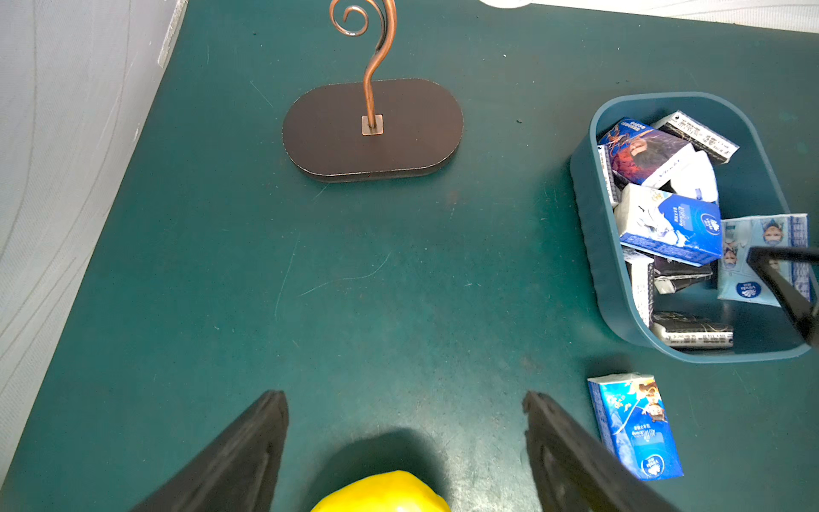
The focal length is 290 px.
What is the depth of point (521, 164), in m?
0.34
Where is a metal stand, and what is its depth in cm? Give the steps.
Pixel: (342, 144)
Endpoints: (345, 83), (449, 157)
Size in the image = √((449 - 345)² + (157 - 83)²) = 128 px
Actual size ≈ 16.0 cm
Distance from the camera = focal length · actual size / size in the image = 290 · 16.0 / 128 = 36.2 cm
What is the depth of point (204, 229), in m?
0.33
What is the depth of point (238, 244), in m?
0.33
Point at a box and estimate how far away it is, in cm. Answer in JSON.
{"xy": [629, 408], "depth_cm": 25.2}
